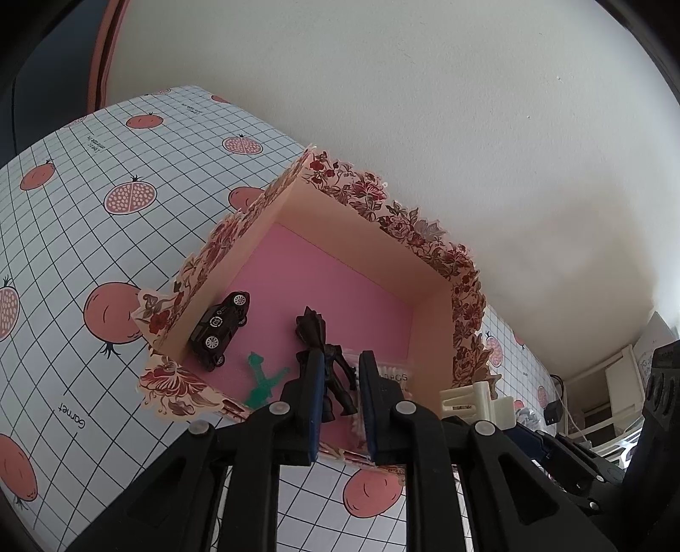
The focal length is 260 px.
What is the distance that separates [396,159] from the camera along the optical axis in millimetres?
460

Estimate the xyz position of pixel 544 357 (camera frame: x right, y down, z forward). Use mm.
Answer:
(612, 194, 580)

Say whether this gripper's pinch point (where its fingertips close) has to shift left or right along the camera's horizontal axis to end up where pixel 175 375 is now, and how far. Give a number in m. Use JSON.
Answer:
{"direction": "left", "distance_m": 0.074}

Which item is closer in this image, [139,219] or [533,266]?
[139,219]

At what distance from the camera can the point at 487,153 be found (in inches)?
14.82

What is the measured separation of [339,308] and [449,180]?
1.156 feet

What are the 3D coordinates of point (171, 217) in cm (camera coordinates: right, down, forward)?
(-18.7, -8.4, 24.1)

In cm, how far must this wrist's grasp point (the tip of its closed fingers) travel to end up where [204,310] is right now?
12.4

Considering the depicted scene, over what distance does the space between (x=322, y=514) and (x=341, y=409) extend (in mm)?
106

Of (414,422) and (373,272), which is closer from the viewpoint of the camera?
(414,422)

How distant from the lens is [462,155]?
15.79 inches

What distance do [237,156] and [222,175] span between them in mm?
62

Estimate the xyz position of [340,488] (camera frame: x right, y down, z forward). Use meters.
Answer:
(0.001, 0.179, 0.189)

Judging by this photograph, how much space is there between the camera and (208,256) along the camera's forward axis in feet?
0.43

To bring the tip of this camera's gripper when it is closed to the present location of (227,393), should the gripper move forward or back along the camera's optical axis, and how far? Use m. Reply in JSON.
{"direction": "forward", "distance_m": 0.058}

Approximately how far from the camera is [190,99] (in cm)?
37.5

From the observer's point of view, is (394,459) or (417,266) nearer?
(394,459)

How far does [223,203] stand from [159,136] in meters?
0.20

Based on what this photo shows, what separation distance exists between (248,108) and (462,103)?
469 millimetres

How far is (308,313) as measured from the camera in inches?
9.52

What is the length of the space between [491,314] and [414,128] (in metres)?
0.41

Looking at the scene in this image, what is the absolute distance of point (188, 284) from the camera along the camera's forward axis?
12.0 cm

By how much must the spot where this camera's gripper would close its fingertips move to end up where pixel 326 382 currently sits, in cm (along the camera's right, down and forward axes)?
(-1.0, 4.5, 9.0)

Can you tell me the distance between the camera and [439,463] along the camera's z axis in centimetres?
5.3

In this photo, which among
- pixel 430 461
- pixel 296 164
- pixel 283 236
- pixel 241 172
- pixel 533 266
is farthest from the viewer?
pixel 533 266

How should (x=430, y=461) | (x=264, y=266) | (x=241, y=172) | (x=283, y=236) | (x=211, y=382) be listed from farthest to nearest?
(x=241, y=172)
(x=283, y=236)
(x=264, y=266)
(x=211, y=382)
(x=430, y=461)

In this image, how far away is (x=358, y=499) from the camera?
189 millimetres
